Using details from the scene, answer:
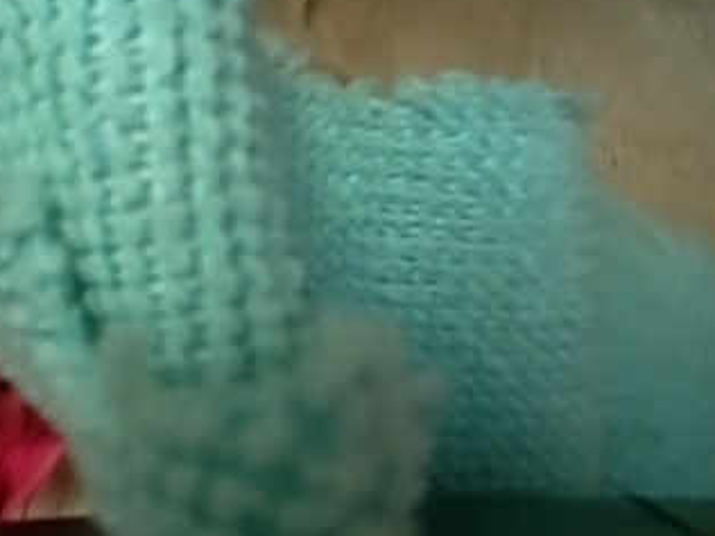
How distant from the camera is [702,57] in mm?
135

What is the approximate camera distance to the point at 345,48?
123 mm

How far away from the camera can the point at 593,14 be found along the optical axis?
133mm

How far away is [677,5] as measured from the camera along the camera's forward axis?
0.134 m

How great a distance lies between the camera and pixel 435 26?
0.127 m

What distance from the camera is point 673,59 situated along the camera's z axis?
13.5 centimetres

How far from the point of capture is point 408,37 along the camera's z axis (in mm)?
126
